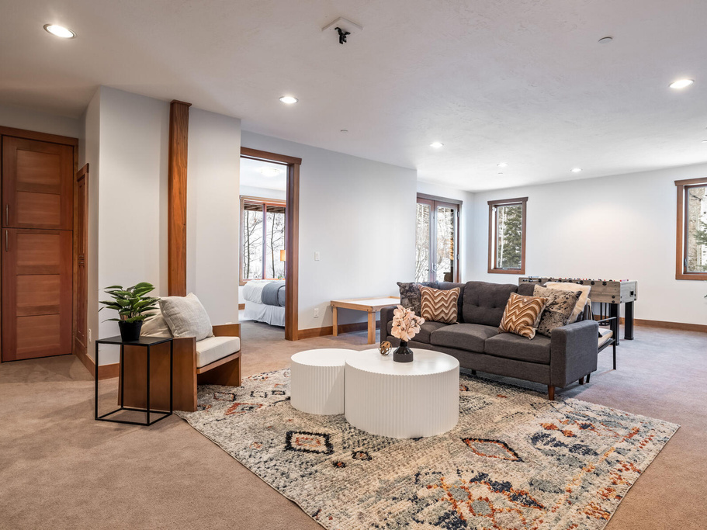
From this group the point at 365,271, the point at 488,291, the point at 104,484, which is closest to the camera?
the point at 104,484

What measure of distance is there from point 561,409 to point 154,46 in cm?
395

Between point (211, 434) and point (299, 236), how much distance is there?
133 inches

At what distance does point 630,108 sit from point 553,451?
3.53m

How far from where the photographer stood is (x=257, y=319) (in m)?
7.17

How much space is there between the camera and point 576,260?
314 inches

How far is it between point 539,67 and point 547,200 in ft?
18.3

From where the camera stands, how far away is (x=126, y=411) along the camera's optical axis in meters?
3.12

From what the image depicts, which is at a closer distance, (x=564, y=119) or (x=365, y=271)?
(x=564, y=119)

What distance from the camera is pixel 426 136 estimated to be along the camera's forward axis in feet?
17.4

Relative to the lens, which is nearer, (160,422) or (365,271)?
(160,422)

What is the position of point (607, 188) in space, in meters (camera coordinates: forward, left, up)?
(7.51, -4.54, 1.37)

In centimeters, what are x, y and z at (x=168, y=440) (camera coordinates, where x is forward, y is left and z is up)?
(262, 112, -106)

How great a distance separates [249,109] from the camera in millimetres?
4390

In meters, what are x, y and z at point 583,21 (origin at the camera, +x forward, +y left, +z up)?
(2.64, -1.45, 1.53)

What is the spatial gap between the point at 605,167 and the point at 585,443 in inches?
226

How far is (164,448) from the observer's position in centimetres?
251

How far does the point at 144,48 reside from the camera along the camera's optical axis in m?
3.15

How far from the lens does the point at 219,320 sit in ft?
15.0

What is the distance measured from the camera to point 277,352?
4.99m

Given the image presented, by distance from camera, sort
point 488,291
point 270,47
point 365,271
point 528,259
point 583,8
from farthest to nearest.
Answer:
point 528,259 → point 365,271 → point 488,291 → point 270,47 → point 583,8

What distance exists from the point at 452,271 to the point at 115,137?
22.8 ft

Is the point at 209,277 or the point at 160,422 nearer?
the point at 160,422
